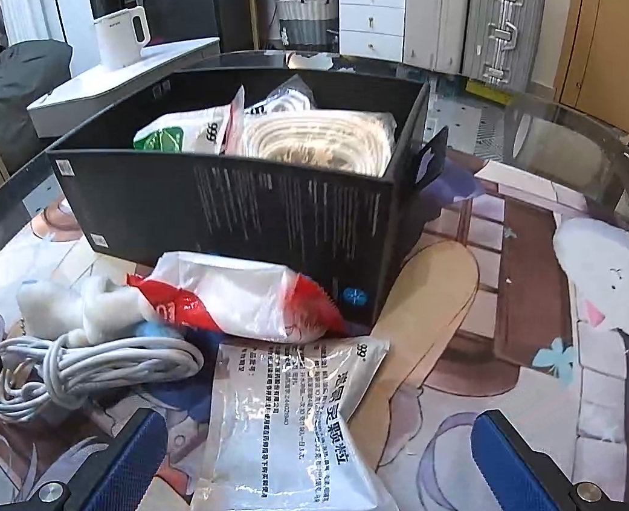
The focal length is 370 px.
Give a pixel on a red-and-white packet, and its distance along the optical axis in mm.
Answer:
(236, 298), 115 mm

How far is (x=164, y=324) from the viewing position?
0.408ft

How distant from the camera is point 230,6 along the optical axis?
73.16 inches

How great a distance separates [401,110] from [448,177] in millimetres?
74

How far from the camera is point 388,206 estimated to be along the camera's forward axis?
116 mm

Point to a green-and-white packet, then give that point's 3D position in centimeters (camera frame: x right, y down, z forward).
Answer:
(176, 134), at (-7.2, -6.5, 17.9)

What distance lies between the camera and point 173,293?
0.395 ft

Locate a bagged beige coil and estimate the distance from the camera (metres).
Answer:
[321,144], 0.165 metres

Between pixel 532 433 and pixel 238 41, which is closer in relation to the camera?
pixel 532 433

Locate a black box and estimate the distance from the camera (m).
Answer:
(242, 195), 0.133 m

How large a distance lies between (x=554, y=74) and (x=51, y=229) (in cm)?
244.9

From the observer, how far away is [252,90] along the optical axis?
0.727 feet

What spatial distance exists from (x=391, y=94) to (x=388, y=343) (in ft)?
0.46

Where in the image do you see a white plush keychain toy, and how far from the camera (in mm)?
(79, 304), 136 mm

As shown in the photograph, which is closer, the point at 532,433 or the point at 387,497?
the point at 387,497

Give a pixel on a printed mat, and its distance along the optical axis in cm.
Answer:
(514, 316), 16.1 cm

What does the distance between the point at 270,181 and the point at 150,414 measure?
0.08 metres

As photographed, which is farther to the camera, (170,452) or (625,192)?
(625,192)

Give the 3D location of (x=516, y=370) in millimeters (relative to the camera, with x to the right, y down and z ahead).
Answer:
(89, 48, 140)

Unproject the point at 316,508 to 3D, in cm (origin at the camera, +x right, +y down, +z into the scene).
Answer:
(0.1, 7.7, 9.5)

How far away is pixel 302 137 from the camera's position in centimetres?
16.5

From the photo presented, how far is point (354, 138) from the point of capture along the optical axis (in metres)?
0.17

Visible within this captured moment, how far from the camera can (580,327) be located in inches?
6.09
